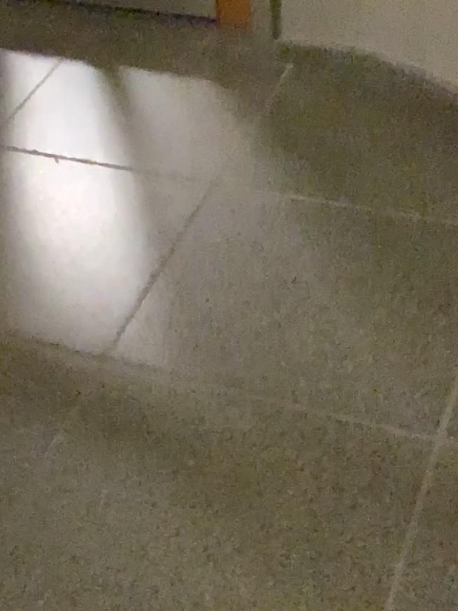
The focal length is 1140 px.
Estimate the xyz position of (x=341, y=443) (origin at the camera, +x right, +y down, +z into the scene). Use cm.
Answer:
(22, 27, 224)

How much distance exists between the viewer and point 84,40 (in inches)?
138

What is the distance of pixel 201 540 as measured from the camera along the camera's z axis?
6.83 ft

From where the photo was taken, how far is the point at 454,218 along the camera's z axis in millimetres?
2738

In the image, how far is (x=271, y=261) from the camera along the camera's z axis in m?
2.66

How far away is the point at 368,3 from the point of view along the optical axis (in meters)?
3.13

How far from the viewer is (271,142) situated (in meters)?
3.02

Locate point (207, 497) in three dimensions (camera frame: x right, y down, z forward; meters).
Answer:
(-0.04, 0.36, 2.15)

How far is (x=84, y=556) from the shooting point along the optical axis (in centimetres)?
207

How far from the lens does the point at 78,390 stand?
7.83 ft

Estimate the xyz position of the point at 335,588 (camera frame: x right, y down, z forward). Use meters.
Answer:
(0.18, 0.49, 1.99)

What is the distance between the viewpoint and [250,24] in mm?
3310
